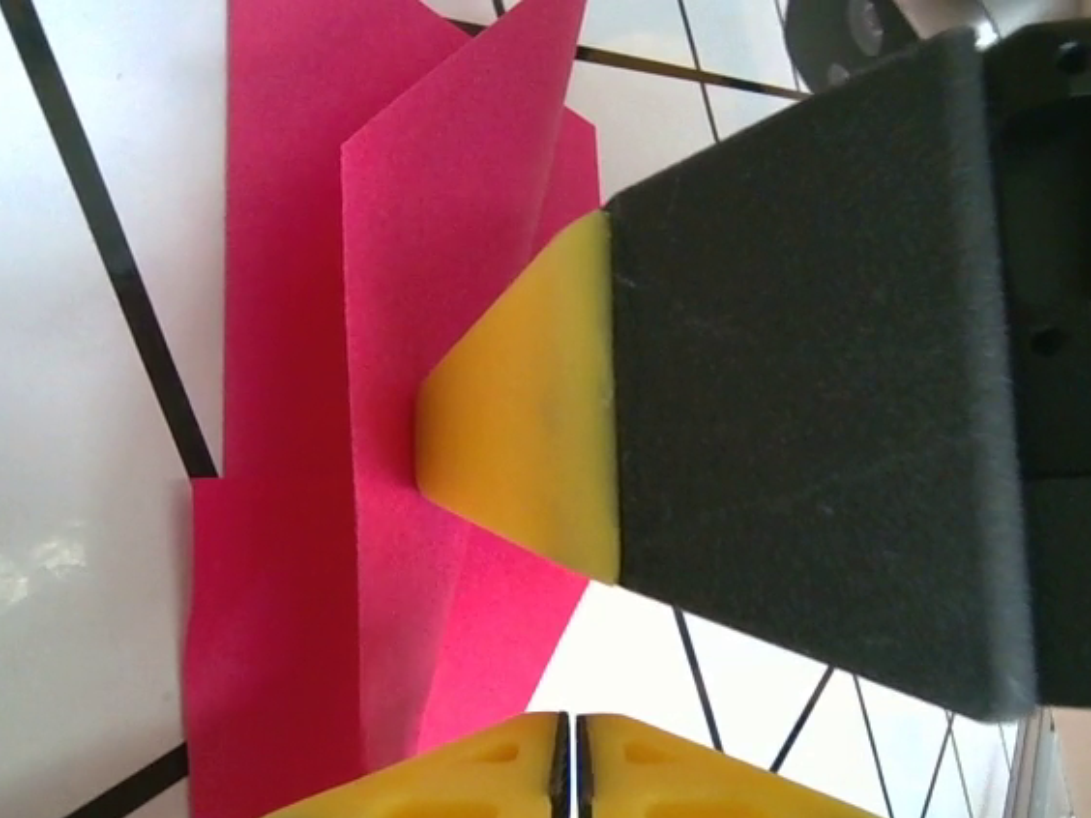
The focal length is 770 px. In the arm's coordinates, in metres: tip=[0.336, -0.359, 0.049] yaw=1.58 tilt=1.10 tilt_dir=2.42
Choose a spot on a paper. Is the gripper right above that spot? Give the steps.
Paper: pixel (362, 623)
Going straight down, the gripper lands at: (391, 734)
Offset right in the picture ~ -0.008 m
Offset up in the picture ~ 0.016 m
Picture right, in the arm's axes = (cos(yaw), sin(yaw)) = (cos(1.58), sin(1.58)) = (-0.009, 1.000)
Picture up, in the arm's axes = (-sin(yaw), cos(yaw)) = (-1.000, -0.009)
Move = offset right * picture right + offset up * picture up = -0.008 * (-0.009, 1.000) + 0.016 * (-1.000, -0.009) = (-0.016, -0.008) m
New position = tip + move = (0.336, -0.359) + (-0.016, -0.008) = (0.320, -0.367) m
Length of the move = sqrt((-0.016)**2 + (-0.008)**2) = 0.018 m
Lined up (within 0.02 m)? 0.018 < 0.02, so yes
